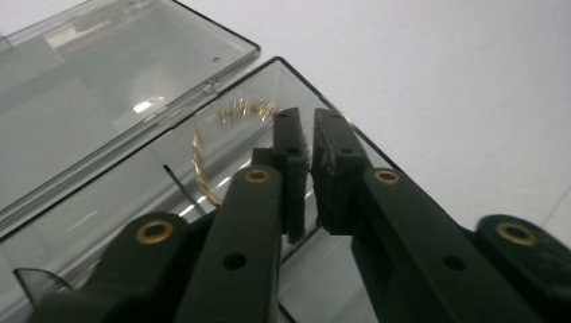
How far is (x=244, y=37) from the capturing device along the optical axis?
17.8cm

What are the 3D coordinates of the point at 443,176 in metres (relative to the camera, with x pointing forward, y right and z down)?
(0.153, 0.083, 0.008)

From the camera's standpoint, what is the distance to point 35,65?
15.6 centimetres

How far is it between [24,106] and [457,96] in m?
0.236

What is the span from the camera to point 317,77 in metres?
0.170

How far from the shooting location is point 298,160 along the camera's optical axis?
84 millimetres

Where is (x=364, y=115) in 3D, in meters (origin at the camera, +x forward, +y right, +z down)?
(0.163, 0.044, -0.026)

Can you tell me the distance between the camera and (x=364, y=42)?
0.185 meters

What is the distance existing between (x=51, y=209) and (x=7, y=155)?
0.119 ft

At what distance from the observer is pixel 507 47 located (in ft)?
0.637

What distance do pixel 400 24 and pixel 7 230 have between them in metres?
0.239

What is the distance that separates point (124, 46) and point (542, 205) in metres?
0.243

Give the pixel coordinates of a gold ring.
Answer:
[209,144]

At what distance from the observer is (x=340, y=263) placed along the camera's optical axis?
5.19 inches

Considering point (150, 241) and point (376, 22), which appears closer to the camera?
point (150, 241)

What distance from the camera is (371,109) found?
165 mm
